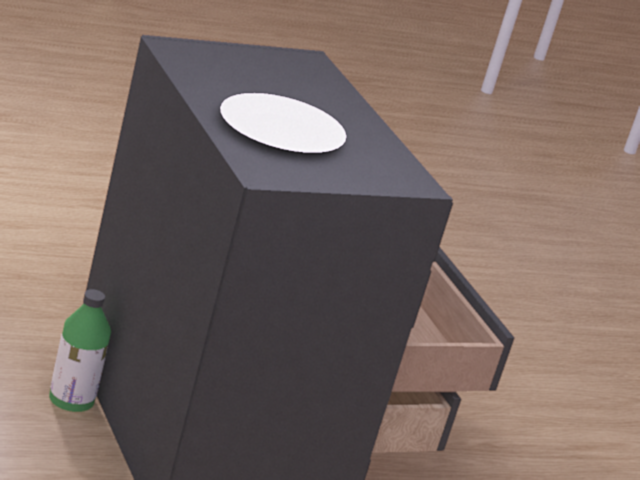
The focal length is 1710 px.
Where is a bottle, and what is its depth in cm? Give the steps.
Pixel: (81, 355)
Opposite edges: (69, 410), (95, 290)
Size in pixels = sqrt((95 - 69)^2 + (410 - 290)^2) = 123 px
Physical size ≈ 19.0 cm
Distance from the camera = focal length * physical size / size in pixels = 1710 * 19.0 / 123 = 264.1 cm
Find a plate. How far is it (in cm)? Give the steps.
Pixel: (283, 122)
Opposite edges: (221, 107), (344, 138)
Size in pixels = sqrt((344 - 221)^2 + (138 - 107)^2) = 127 px
Physical size ≈ 16.8 cm
Distance from the camera = focal length * physical size / size in pixels = 1710 * 16.8 / 127 = 226.2 cm
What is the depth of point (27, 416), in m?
2.483
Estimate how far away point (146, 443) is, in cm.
237.1
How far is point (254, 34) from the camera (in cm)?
410.8
